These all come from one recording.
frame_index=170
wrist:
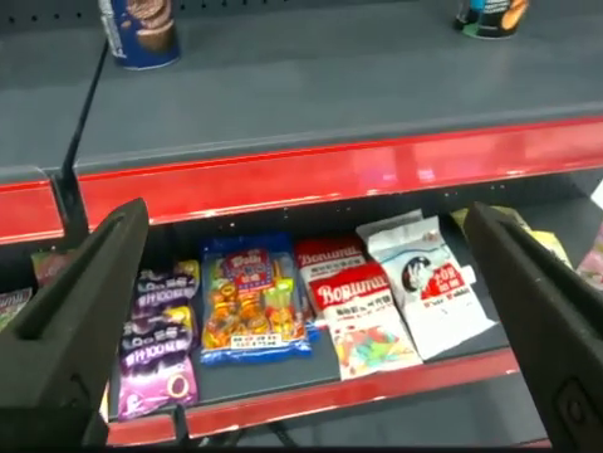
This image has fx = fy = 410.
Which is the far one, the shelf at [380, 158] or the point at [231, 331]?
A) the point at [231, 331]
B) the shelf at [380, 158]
A)

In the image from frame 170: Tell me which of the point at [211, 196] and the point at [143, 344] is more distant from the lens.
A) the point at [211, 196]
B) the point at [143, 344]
B)

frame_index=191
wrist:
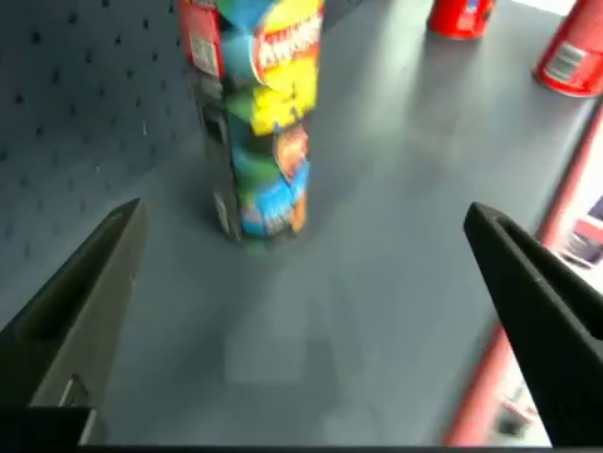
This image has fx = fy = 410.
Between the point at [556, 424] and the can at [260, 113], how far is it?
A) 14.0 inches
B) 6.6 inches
B)

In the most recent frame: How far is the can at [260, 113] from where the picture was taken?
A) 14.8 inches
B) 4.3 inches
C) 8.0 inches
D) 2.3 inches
C)

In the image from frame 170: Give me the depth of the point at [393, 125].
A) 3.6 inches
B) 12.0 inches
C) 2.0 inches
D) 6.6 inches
B)

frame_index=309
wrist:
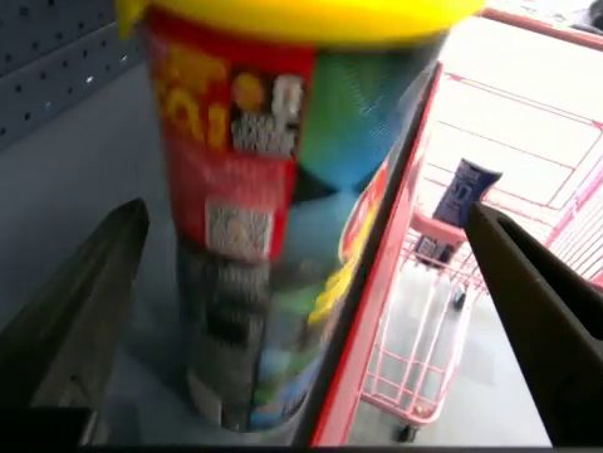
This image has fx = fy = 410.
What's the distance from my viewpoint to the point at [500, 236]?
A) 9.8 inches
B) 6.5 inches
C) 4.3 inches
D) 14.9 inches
C)

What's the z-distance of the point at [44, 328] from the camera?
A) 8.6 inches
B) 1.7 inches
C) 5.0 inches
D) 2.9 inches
D)

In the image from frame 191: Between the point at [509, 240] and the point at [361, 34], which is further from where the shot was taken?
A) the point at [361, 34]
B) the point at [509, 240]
A)

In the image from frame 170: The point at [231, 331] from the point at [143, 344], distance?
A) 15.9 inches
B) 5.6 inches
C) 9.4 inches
B)

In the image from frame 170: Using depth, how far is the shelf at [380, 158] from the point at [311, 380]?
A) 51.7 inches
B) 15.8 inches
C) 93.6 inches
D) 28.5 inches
B)

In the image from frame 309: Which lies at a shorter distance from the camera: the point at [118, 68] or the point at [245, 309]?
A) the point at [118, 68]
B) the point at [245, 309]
B)

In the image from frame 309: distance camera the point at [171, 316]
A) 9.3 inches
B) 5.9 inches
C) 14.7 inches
A)

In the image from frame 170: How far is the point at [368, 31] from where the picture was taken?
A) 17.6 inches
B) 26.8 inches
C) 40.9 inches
A)

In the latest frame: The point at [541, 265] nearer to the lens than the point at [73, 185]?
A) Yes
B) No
A)

